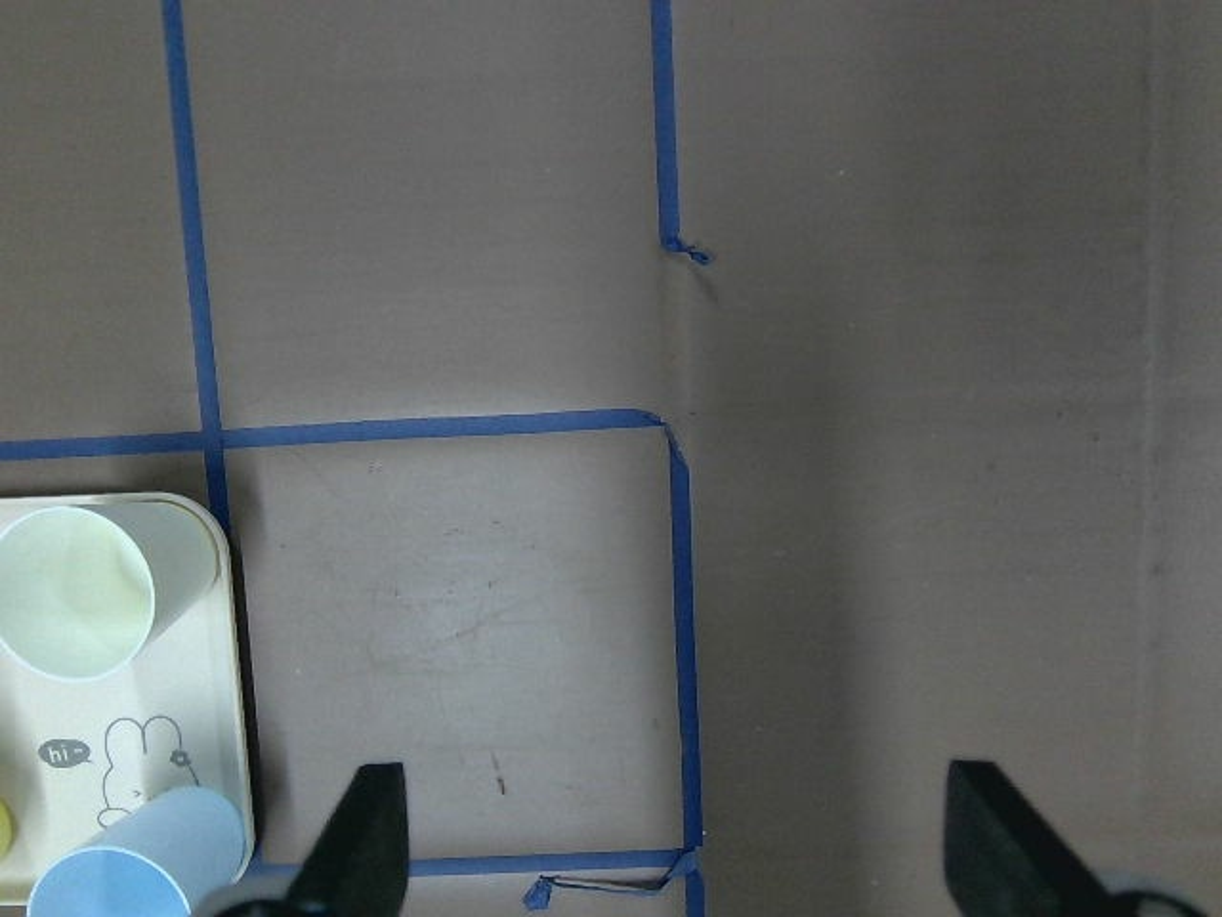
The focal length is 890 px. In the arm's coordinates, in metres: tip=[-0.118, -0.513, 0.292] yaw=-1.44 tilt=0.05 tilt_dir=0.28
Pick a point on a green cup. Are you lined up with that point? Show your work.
Green cup: at (71, 591)
Going straight down, the gripper lands at: (649, 536)
Gap right in the image ~ -0.286 m
Gap up in the image ~ -0.018 m
Image right, in the arm's axes = (cos(yaw), sin(yaw)) = (cos(-1.44), sin(-1.44)) = (0.130, -0.991)
Image up, in the arm's axes = (-sin(yaw), cos(yaw)) = (0.991, 0.130)
Move = gap right * image right + gap up * image up = -0.286 * (0.130, -0.991) + (-0.018) * (0.991, 0.130) = (-0.055, 0.281) m
Goal = tip + move = (-0.118, -0.513) + (-0.055, 0.281) = (-0.173, -0.232) m
Length of the move = sqrt((-0.055)**2 + 0.281**2) = 0.286 m
Lined up (within 0.02 m)? 0.286 >= 0.02, so no
